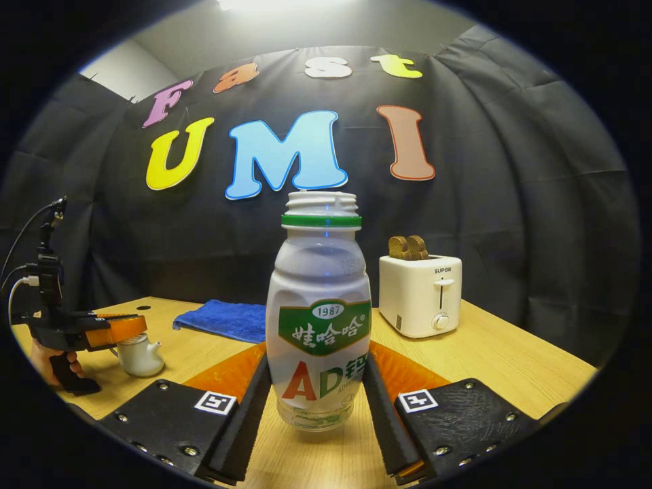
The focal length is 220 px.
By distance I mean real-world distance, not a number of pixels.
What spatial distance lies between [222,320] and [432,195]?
0.680 m

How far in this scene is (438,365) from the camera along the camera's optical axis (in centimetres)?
24.9

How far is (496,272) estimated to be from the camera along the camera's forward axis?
52.2cm

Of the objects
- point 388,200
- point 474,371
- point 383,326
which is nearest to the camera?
point 474,371

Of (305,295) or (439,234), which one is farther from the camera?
(439,234)

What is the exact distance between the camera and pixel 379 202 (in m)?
0.582

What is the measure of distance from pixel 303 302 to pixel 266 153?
0.613m

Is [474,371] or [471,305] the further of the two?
[471,305]

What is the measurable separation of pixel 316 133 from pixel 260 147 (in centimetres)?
17.7

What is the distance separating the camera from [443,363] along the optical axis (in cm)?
25.1

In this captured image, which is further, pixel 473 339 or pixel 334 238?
pixel 473 339

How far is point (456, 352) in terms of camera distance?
10.74 inches

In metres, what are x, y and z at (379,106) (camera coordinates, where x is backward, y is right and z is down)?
(-0.588, 0.193, -0.539)

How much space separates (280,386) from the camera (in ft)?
0.329

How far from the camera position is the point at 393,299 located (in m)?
0.409

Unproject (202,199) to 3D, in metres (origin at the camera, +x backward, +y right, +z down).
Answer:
(-0.586, -0.384, -0.163)

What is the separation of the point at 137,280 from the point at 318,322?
2.904 ft

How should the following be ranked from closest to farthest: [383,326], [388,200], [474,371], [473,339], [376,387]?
[376,387]
[474,371]
[473,339]
[383,326]
[388,200]

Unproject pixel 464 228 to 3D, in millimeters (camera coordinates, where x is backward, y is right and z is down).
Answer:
(-574, 429, -58)

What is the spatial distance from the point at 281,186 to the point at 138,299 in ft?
2.432

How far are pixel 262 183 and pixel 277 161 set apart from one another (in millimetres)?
85

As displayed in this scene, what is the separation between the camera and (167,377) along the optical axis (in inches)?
7.88

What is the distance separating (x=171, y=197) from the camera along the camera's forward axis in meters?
0.592
